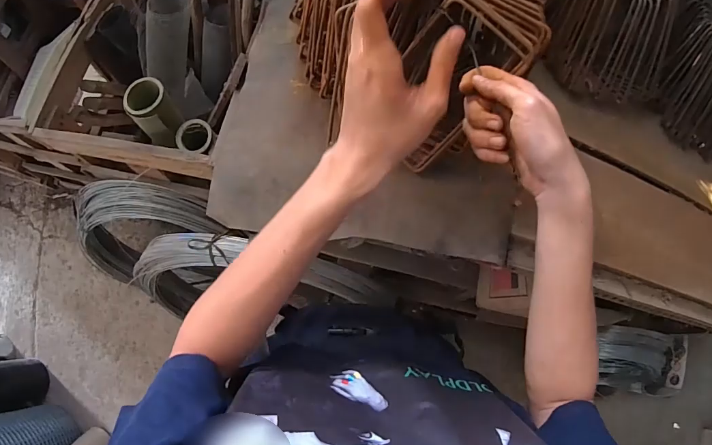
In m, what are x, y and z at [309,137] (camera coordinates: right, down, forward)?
(-0.056, -0.102, 0.496)

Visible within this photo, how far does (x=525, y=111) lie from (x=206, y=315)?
0.297 meters

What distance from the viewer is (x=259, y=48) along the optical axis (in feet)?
1.789

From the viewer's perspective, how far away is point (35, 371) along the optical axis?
118.4cm

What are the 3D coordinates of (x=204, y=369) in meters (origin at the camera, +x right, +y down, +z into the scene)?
(-0.123, 0.119, 0.312)

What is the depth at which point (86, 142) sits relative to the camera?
0.710 metres

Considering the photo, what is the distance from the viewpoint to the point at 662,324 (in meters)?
0.760

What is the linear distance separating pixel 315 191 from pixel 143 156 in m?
0.556

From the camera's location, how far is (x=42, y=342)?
1340mm

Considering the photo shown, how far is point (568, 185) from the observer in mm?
296

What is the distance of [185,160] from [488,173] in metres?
0.518

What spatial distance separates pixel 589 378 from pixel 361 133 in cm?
30.7

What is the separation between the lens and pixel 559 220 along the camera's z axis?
31.3 cm

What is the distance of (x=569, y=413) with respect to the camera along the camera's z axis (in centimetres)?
32.8

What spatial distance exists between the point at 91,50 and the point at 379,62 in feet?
3.032

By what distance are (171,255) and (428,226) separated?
0.657m

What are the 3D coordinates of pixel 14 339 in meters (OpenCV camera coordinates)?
(-1.495, 0.498, 1.328)

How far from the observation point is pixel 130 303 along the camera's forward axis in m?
1.424
